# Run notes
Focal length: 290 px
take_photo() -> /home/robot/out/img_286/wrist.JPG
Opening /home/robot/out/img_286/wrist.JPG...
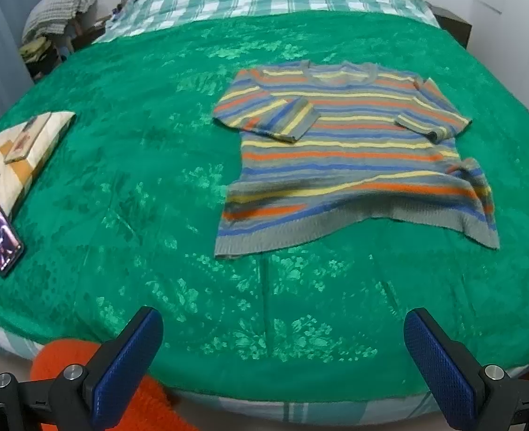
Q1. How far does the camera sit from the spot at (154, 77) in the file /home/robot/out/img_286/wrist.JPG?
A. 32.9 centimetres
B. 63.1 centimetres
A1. B. 63.1 centimetres

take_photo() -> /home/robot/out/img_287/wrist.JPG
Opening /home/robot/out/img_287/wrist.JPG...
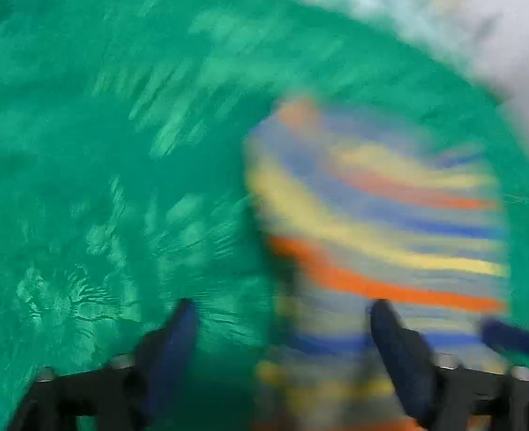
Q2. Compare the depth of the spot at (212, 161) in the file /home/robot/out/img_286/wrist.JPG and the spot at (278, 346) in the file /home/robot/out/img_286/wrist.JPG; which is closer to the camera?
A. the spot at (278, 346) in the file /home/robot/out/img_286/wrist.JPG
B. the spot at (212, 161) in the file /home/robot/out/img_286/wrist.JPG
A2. A. the spot at (278, 346) in the file /home/robot/out/img_286/wrist.JPG

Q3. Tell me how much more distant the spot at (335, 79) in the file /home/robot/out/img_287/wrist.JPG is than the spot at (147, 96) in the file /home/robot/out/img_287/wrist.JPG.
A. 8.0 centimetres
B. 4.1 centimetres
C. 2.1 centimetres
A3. A. 8.0 centimetres

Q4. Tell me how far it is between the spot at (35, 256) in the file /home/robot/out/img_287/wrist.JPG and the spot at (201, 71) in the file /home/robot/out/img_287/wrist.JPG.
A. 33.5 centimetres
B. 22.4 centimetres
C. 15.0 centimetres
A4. C. 15.0 centimetres

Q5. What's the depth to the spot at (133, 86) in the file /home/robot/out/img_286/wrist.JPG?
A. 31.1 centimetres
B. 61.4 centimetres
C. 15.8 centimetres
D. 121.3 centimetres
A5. B. 61.4 centimetres

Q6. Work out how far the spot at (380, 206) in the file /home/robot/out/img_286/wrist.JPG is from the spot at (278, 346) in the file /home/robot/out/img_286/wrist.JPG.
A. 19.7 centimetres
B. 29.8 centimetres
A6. A. 19.7 centimetres

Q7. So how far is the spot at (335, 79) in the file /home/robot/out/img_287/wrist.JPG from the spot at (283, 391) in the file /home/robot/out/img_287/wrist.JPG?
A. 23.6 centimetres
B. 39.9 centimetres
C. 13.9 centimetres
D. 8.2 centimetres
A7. A. 23.6 centimetres

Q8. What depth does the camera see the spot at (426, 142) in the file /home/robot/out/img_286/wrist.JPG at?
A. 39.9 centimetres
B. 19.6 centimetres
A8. A. 39.9 centimetres

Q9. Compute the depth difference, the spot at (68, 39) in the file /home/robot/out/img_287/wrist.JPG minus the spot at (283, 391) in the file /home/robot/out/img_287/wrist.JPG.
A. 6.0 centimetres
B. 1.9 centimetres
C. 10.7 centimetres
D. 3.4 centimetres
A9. A. 6.0 centimetres

